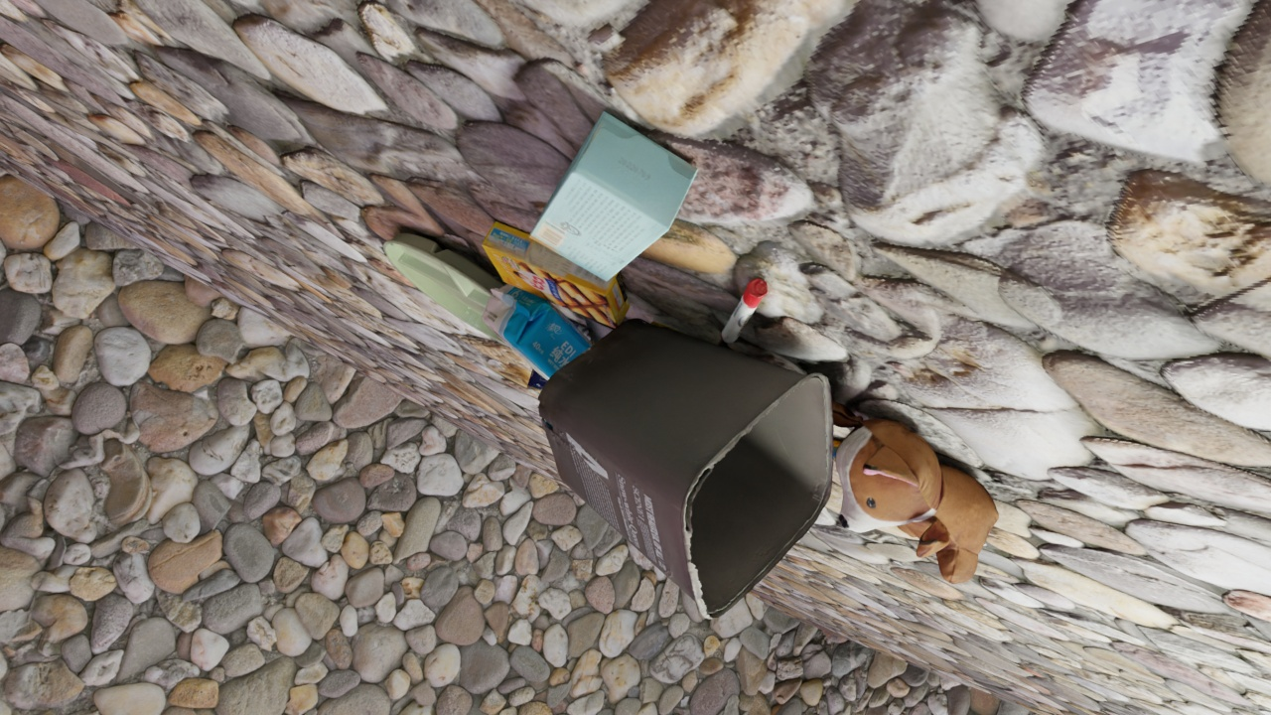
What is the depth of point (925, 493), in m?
0.826
